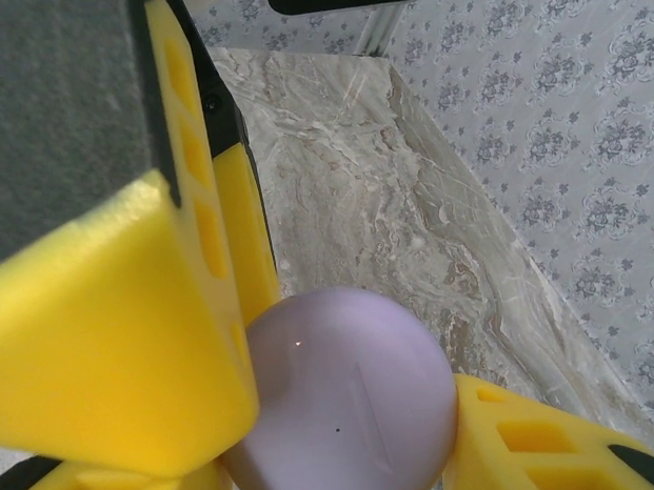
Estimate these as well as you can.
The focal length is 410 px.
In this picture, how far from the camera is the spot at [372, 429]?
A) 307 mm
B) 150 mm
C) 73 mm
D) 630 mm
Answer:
C)
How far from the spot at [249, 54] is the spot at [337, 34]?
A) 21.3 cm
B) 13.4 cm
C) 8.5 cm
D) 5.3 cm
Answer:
A)
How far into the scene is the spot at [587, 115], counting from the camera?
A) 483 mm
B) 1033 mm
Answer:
A)
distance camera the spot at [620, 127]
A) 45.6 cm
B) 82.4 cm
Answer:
A)
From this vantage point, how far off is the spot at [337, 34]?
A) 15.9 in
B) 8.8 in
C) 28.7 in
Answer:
C)
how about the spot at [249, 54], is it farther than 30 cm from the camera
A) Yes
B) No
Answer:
A)
